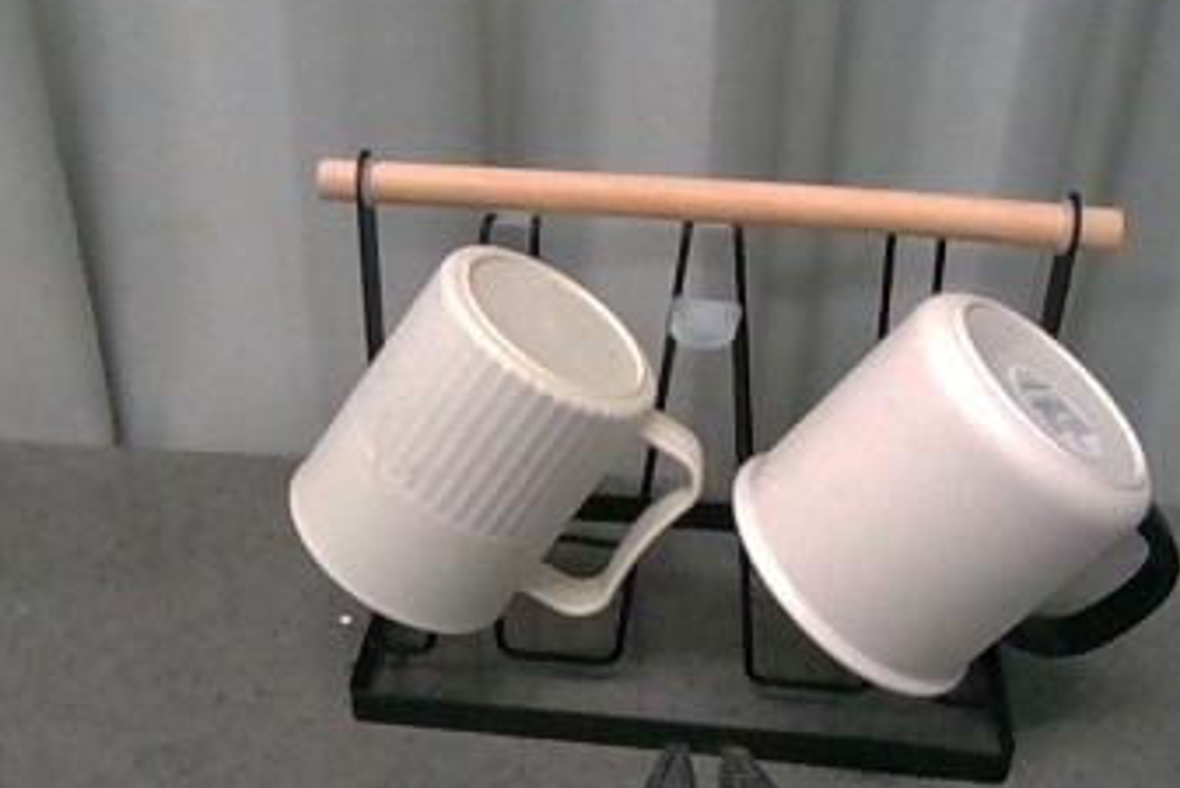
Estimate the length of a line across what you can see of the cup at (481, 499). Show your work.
True span ≈ 11.5 cm
Edge pixels: (393, 617), (616, 320)
Span in pixels = √((616 - 393)² + (617 - 320)²) = 371 px
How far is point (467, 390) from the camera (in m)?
0.39
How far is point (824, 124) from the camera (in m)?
0.57
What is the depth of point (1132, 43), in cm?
53.7
